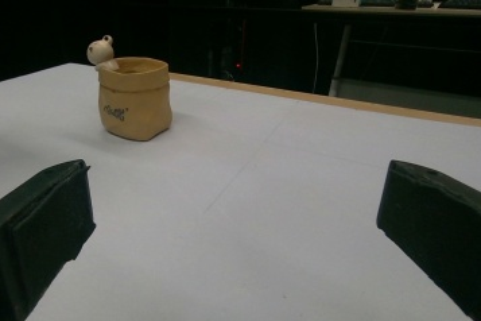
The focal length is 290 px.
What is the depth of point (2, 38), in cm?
111.7
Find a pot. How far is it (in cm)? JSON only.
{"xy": [132, 97], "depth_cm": 30.4}
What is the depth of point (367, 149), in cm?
32.2
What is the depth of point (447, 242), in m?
0.070
